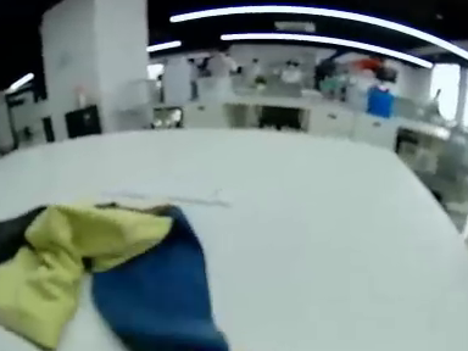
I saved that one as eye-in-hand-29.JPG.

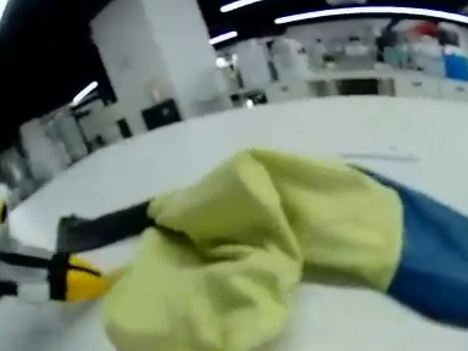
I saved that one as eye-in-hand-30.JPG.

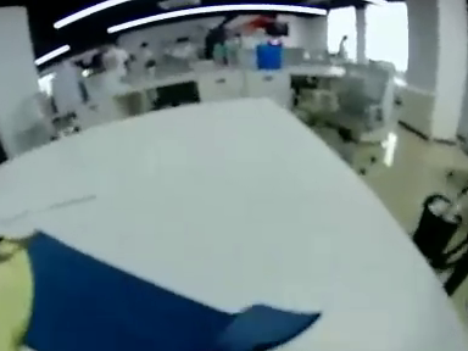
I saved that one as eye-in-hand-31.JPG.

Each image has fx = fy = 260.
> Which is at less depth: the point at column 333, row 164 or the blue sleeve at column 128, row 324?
The blue sleeve at column 128, row 324
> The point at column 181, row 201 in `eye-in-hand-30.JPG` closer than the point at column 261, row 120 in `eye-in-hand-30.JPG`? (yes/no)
Yes
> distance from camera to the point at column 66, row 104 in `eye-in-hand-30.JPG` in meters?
Approximately 4.948 meters
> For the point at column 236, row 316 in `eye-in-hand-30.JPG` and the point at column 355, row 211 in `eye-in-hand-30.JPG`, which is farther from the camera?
The point at column 355, row 211 in `eye-in-hand-30.JPG`
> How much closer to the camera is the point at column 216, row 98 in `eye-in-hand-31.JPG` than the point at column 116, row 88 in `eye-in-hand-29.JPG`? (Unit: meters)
0.405 meters
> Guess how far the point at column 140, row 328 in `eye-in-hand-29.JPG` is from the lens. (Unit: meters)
Approximately 0.180 meters
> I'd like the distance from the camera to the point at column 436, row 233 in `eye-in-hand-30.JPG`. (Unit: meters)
Approximately 0.164 meters
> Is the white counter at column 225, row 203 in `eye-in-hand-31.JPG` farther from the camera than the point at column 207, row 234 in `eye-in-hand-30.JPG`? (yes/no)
Yes
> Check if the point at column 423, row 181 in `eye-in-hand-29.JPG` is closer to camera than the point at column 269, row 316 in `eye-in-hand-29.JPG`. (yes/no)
No
